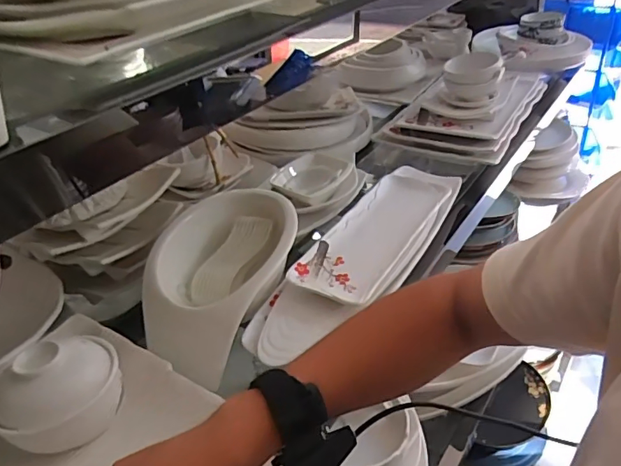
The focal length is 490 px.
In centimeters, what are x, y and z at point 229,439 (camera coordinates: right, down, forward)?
(-5.0, 13.2, 32.5)

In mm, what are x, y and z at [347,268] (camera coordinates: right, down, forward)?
(51, 47, 648)

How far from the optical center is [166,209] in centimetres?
75.7

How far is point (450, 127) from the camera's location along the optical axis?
3.061ft

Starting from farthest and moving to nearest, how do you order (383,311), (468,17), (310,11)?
(468,17) > (310,11) > (383,311)

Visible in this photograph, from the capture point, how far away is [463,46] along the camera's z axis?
1256mm

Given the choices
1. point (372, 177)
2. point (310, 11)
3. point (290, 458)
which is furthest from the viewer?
point (372, 177)

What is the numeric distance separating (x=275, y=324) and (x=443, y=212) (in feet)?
0.981

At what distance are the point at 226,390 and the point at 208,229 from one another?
292 millimetres

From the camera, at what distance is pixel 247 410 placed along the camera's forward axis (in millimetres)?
344

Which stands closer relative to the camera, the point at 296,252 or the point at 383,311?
the point at 383,311

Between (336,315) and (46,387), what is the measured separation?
0.932 ft

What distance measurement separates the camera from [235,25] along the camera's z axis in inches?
21.64

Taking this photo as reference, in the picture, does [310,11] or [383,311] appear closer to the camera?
[383,311]

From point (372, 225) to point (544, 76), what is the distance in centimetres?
83.1

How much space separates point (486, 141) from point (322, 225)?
33.9 centimetres

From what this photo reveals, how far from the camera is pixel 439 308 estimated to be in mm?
400

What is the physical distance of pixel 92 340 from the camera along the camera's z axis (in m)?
0.526

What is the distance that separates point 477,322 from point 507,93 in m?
0.751

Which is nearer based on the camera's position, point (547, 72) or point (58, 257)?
point (58, 257)

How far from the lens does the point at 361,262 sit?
2.143ft

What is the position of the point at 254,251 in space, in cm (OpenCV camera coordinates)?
(-7.1, 2.5, 68.3)

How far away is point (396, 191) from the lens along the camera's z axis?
2.541 ft
